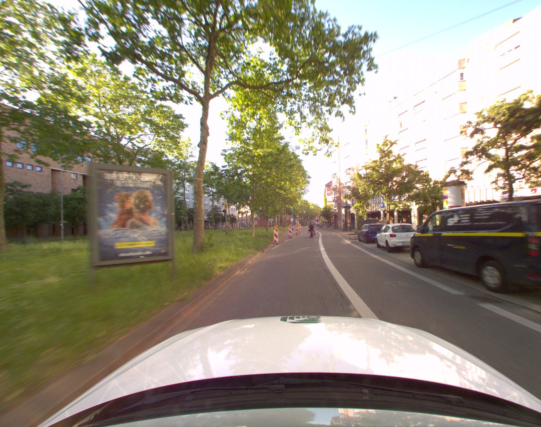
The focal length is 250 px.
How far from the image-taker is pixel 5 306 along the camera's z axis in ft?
13.8

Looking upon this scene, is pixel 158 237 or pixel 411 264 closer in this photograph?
pixel 158 237

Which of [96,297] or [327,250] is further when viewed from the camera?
[327,250]

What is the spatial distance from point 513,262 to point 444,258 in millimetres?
2127

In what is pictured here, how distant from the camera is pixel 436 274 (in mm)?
6712

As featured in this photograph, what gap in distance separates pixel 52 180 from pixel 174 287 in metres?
58.4

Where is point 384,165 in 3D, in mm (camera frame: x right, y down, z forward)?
(10905, -4478, 22698)

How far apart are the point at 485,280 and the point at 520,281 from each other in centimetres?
85

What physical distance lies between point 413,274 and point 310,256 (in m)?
5.00

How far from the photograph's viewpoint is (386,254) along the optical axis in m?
11.4

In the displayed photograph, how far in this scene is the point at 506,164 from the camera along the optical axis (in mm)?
13351

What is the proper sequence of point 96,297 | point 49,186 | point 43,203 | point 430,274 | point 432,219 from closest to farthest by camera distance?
point 96,297 → point 430,274 → point 432,219 → point 43,203 → point 49,186

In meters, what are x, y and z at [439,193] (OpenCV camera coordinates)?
(18.18, -2.17, 24.91)

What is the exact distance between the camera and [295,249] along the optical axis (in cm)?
1474

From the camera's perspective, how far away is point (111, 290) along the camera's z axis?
485 cm

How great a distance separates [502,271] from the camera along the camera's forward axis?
180 inches

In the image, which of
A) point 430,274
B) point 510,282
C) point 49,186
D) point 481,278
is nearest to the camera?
point 510,282

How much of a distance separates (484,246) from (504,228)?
1.99ft

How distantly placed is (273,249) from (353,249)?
4.82m

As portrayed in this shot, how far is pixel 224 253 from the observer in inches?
362

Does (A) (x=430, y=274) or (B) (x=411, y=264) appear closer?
(A) (x=430, y=274)

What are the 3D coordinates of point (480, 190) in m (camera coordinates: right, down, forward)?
(23.74, -2.57, 25.70)

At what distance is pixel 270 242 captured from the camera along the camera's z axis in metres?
17.7
